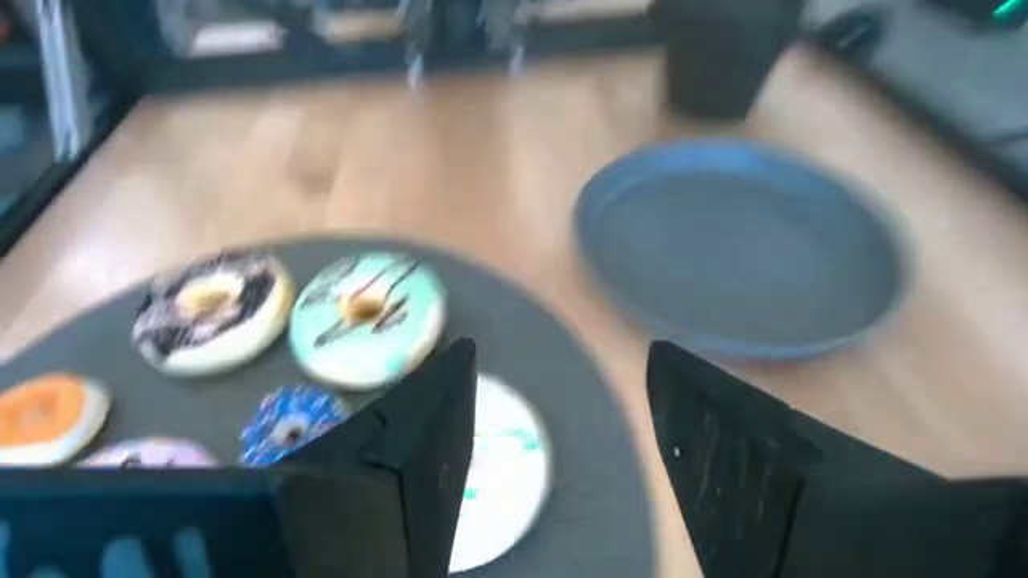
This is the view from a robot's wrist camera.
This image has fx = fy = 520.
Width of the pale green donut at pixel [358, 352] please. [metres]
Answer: 0.081 m
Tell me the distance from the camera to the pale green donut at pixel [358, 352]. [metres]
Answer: 0.258 m
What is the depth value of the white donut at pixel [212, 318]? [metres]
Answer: 0.278 m
